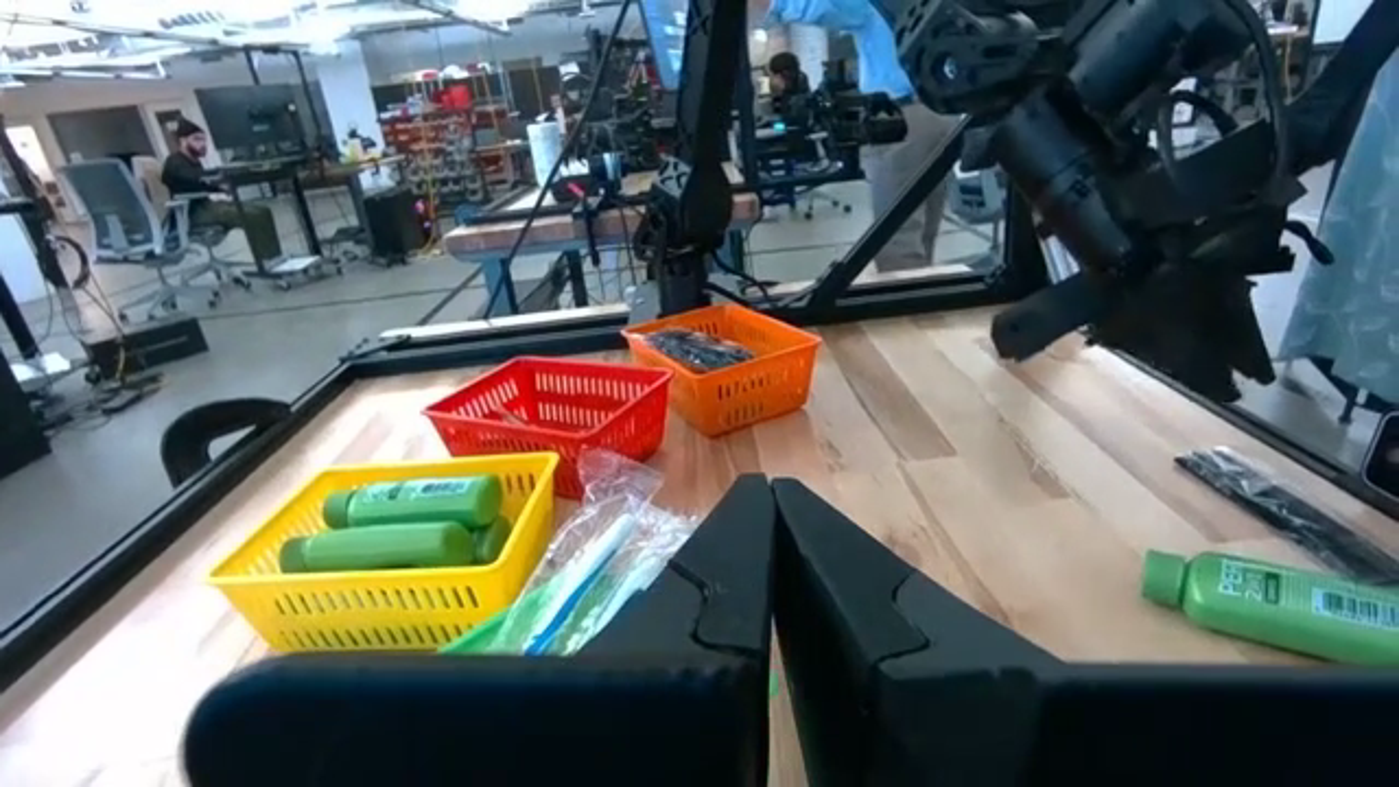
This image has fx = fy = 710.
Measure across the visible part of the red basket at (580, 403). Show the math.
Real size ≈ 16.6 cm
Edge pixels: (424, 414), (662, 437)
Apparent size = √((662 − 424)² + (437 − 414)²) = 239 px
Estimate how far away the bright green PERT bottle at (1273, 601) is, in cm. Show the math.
Real size ≈ 3.2 cm
Edge pixels: (1264, 642), (1282, 567)
Apparent size = √((1282 − 1264)² + (642 − 567)²) = 77 px
Depth = focal length × real size / apparent size = 710 × 3.2 / 77 = 29.5 cm
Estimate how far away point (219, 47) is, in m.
3.875
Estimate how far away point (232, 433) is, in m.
0.596
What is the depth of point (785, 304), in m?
0.751
